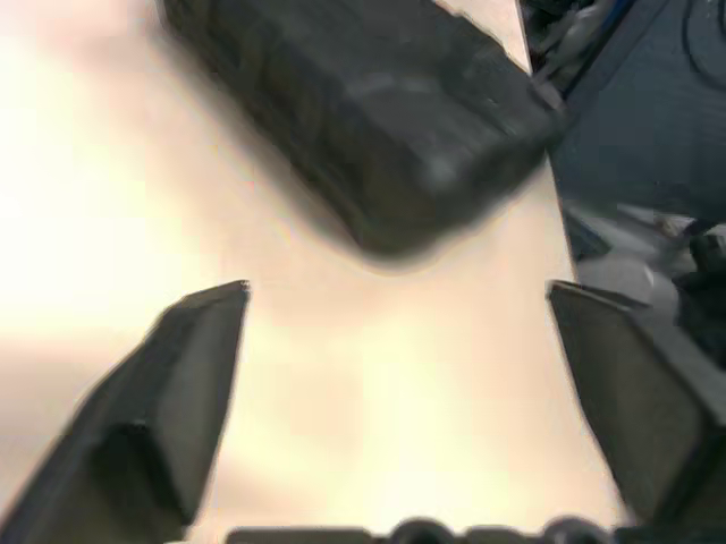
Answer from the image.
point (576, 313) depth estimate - 0.092 m.
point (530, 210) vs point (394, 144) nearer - Point (394, 144).
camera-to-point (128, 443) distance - 0.060 m.
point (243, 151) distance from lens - 0.223 m.
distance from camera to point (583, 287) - 0.094 m.
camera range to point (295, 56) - 0.197 m.
